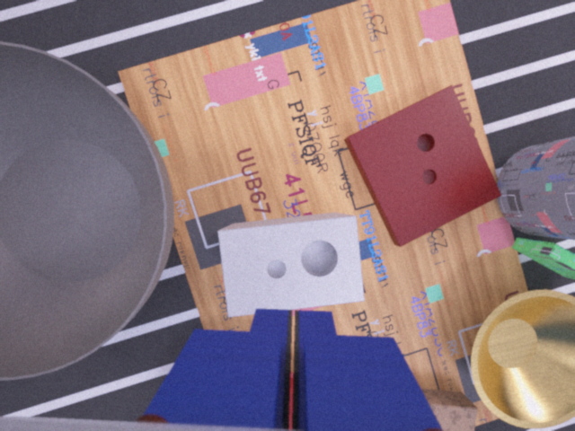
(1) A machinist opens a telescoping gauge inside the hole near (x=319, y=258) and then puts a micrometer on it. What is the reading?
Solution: 2.2 cm
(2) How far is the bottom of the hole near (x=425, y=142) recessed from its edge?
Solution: 0.7 cm
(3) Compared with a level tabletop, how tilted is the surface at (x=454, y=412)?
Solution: 1 degree
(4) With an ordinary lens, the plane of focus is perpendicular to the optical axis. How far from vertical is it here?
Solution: 87 degrees
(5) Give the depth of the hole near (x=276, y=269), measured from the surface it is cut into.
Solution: 0.5 cm
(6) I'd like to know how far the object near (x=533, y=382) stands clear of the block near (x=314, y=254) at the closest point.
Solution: 10.3 cm
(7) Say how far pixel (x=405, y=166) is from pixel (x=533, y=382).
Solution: 20.7 cm
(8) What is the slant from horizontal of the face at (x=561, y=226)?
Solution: 90 degrees
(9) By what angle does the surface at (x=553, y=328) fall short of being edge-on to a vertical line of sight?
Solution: 50 degrees
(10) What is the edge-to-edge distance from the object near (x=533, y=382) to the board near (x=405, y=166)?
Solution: 6.8 cm
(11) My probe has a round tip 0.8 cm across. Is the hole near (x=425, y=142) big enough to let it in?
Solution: Yep
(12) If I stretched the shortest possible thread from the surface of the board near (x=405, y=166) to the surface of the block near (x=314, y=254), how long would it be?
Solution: 3.2 cm
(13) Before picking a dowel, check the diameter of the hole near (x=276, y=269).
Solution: 1.1 cm
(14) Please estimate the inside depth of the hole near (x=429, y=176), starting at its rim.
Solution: 0.4 cm
